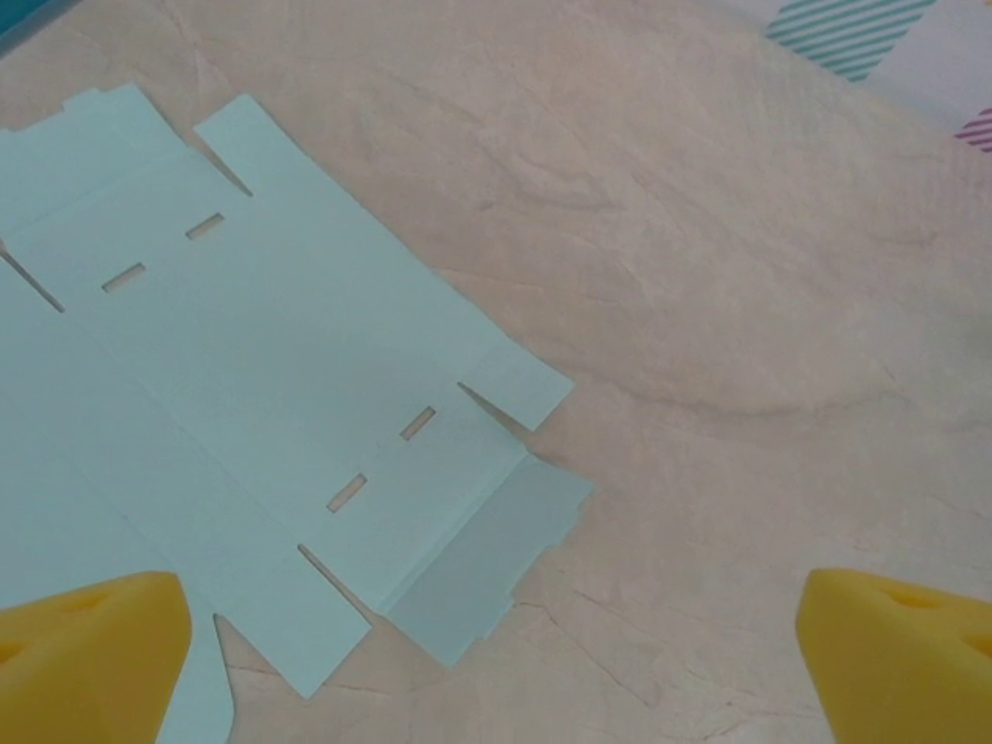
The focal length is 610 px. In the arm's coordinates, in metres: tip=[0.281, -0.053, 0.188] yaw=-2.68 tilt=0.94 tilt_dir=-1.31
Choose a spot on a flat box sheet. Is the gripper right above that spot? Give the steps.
Flat box sheet: pixel (264, 388)
Spot straight below the gripper: (379, 648)
Error right in the image ≈ -0.059 m
Error up in the image ≈ 0.108 m
Image right, in the arm's axes = (cos(yaw), sin(yaw)) = (cos(-2.68), sin(-2.68)) = (-0.895, -0.445)
Image up, in the arm's axes = (-sin(yaw), cos(yaw)) = (0.445, -0.895)
Move = error right · image right + error up · image up = -0.059 · (-0.895, -0.445) + 0.108 · (0.445, -0.895) = (0.101, -0.070) m
Target = tip + move = (0.281, -0.053) + (0.101, -0.070) = (0.382, -0.123) m
Length of the move = √(0.101² + (-0.070)²) = 0.123 m
Lined up (within 0.02 m)? 0.123 ≥ 0.02, so no
